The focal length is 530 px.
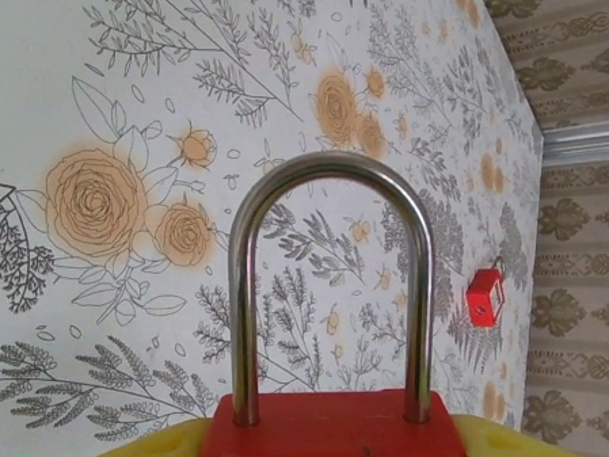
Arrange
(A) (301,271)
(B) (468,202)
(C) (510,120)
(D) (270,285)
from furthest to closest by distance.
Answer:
(C) (510,120)
(B) (468,202)
(A) (301,271)
(D) (270,285)

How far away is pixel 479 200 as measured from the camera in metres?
0.529

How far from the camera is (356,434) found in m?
0.078

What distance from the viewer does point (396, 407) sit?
0.284 feet

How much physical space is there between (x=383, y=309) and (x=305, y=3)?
7.85 inches

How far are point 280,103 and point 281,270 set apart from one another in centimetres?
8.8

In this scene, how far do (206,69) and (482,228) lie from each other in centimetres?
37.1

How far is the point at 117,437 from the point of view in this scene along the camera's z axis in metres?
0.196

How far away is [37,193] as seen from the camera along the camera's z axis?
0.587ft

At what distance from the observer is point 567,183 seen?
77.5 cm

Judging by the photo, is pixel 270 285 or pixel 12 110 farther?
pixel 270 285

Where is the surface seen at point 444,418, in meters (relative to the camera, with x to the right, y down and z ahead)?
(0.023, 0.031, 0.083)

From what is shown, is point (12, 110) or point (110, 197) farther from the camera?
point (110, 197)

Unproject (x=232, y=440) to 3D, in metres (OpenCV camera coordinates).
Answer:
(-0.011, 0.032, 0.078)

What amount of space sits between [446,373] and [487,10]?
0.389 metres

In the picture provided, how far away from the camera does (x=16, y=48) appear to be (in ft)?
0.580

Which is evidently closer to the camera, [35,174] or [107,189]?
[35,174]

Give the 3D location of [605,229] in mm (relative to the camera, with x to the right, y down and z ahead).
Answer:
(420, 2, 716)

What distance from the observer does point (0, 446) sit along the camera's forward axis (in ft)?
0.539

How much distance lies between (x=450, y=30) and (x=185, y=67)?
1.087ft

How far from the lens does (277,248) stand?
0.275m

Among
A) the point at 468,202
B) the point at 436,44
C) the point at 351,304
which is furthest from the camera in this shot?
the point at 468,202

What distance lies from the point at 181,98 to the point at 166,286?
80mm
